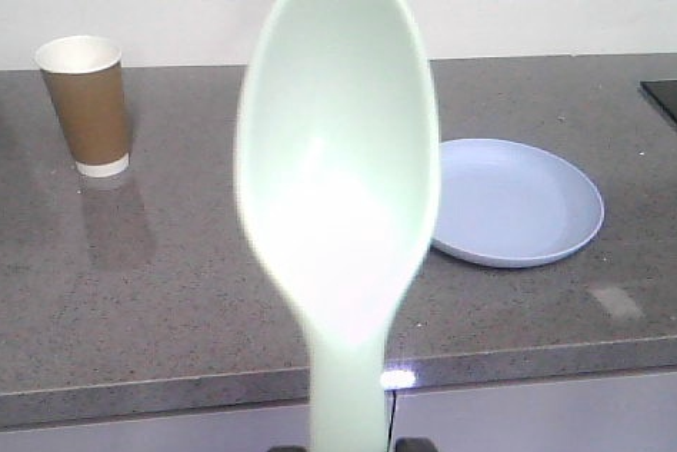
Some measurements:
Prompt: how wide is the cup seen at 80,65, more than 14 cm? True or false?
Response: False.

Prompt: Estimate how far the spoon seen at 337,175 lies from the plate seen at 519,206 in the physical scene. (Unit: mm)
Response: 668 mm.

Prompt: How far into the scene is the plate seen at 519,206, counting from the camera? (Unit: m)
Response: 0.787 m.

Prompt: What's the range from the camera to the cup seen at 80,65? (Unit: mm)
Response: 769 mm.

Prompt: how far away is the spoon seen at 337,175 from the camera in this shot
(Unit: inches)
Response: 6.1 in.

